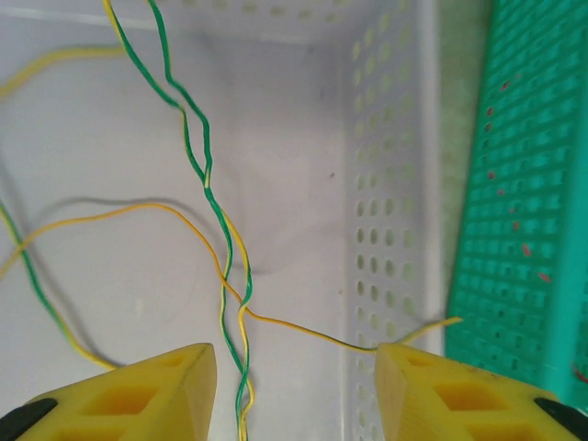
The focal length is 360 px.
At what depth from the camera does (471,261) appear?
0.21 m

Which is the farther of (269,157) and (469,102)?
(469,102)

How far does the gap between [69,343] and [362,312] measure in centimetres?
15.5

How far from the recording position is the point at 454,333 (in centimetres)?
22.0

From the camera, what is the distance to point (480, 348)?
187mm

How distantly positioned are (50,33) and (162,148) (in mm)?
78

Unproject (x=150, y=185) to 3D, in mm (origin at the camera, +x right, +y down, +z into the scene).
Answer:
(-77, -21, 194)

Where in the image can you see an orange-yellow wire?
[303,329]

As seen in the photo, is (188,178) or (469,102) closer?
(188,178)

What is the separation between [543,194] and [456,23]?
151 mm

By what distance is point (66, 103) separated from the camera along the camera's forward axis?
0.603 ft

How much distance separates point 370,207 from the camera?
18.6cm

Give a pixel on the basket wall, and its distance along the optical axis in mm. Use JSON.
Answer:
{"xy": [386, 183], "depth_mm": 171}

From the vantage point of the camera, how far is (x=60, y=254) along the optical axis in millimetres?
184

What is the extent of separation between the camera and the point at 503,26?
0.726 feet

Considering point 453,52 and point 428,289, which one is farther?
point 453,52

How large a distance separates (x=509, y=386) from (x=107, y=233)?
186 mm

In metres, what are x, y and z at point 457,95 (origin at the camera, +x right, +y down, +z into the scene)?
(0.110, -0.087, 0.241)

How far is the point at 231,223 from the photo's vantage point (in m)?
0.20
